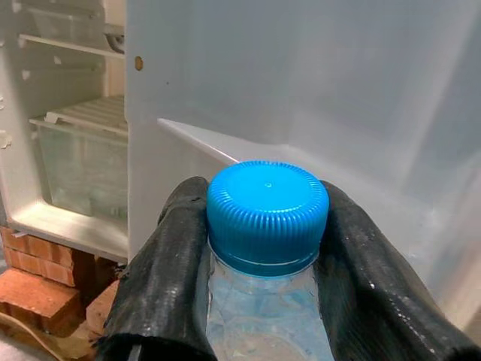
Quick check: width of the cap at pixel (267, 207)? To fit around the cap at pixel (267, 207), the fingers should spread 1.1 inches.
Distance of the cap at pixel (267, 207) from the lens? The distance from the camera to the cap at pixel (267, 207) is 2.7 inches.
